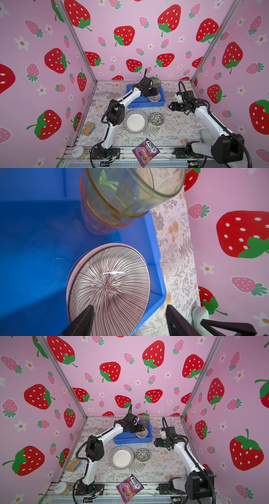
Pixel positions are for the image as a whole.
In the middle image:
Centering the tool tip on the striped bowl at (109,284) calls for a sideways translation of 3.4 cm left.
Ignoring sideways offset, the striped bowl at (109,284) is ahead of the fingertips along the approach axis by 5.9 cm.
